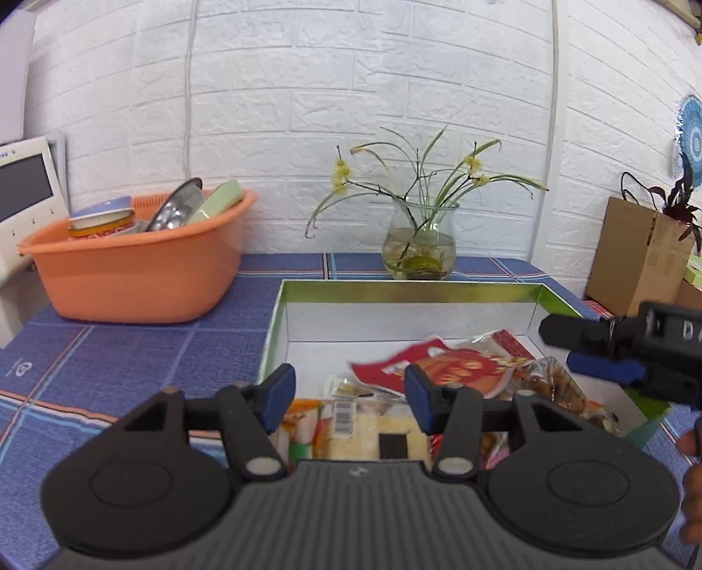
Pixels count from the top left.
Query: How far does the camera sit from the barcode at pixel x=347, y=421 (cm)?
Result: I'd estimate 18.0 centimeters.
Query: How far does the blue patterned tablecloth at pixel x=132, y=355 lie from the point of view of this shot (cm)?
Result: Its depth is about 27.4 centimeters.
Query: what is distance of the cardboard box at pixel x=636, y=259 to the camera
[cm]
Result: 51.2 centimeters.
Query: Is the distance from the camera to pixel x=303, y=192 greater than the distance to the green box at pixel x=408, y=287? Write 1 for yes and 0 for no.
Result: 1
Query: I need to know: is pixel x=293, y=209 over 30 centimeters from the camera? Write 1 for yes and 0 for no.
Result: 1
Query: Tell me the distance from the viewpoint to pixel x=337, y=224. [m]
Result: That's 0.553 meters.
